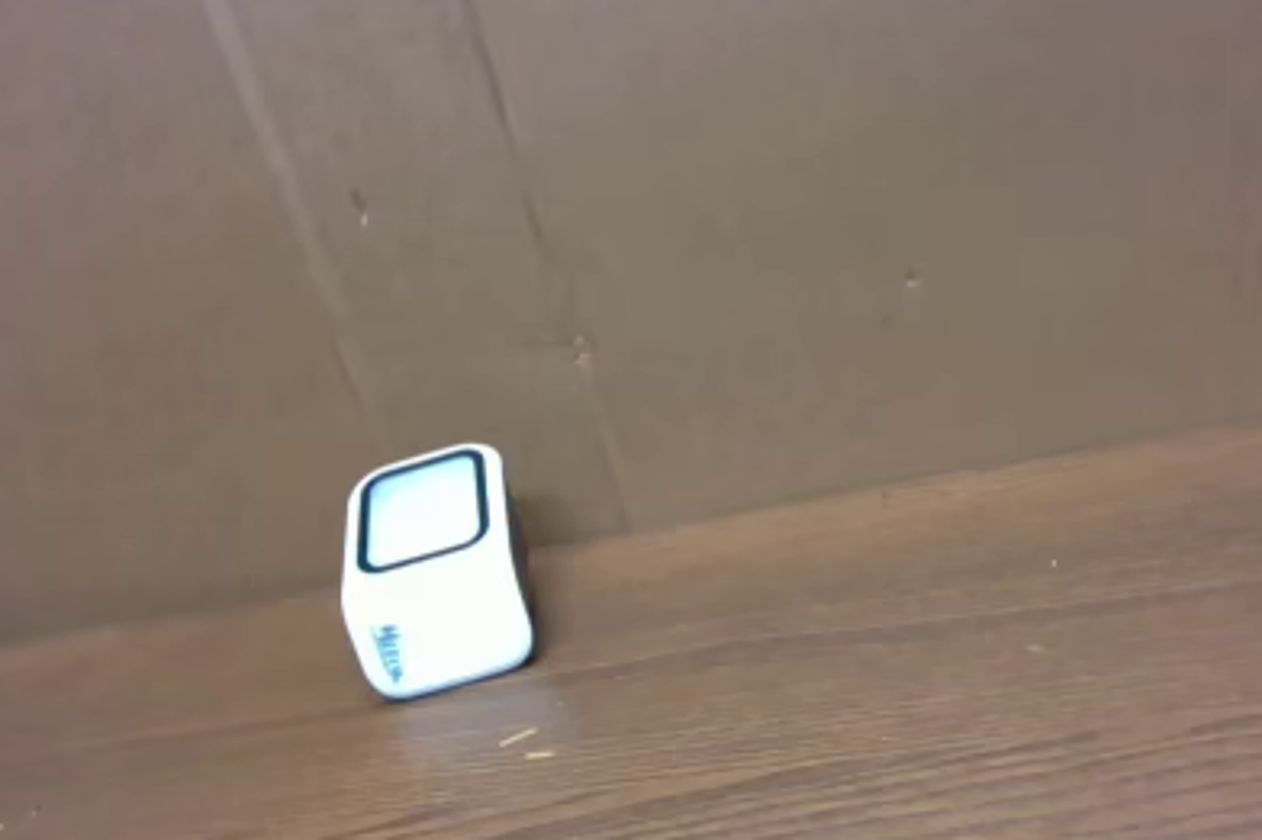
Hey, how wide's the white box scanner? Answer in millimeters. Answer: 95mm
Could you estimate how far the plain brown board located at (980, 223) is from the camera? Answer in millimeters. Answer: 557mm
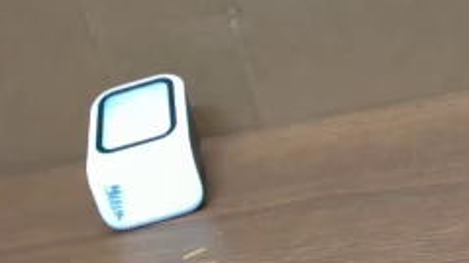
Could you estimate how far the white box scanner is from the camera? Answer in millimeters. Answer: 526mm
